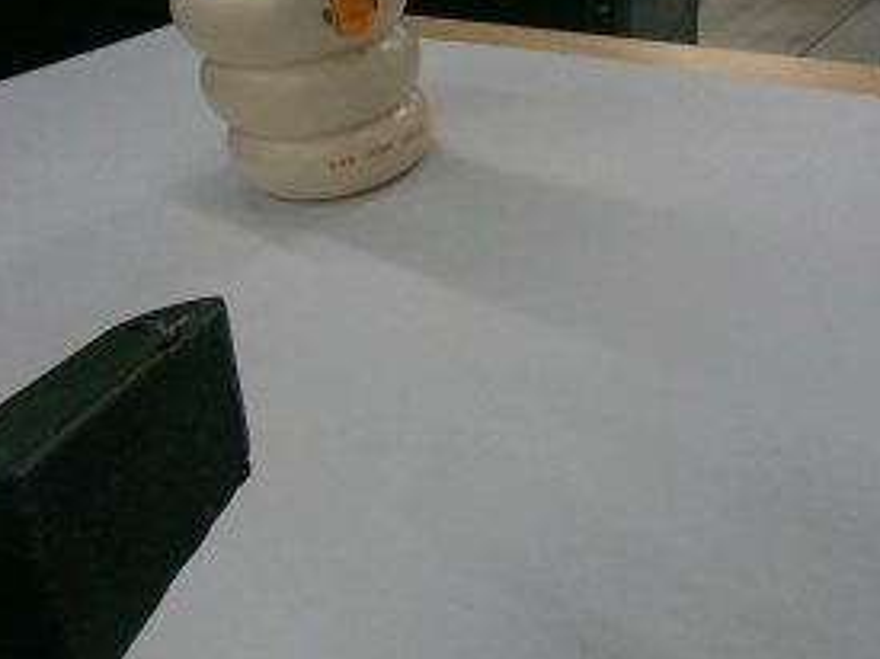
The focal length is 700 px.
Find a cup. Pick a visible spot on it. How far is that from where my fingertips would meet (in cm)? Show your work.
Where the fingertips would meet: pixel (591, 372), depth ≈ 11.2 cm
Cup: pixel (308, 94), depth ≈ 29.8 cm
Ahead = object depth - fingertip depth = 29.8 - 11.2 = 18.6 cm
Right of the fingertips ≈ -10.7 cm
Down from the fingertips ≈ -10.9 cm
Total distance = √(ahead² + right² + down²) = √(18.6² + (-10.7)² + (-10.9)²) = 24.1 cm
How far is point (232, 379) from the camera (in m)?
0.088
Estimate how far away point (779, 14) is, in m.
2.702
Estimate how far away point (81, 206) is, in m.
0.360
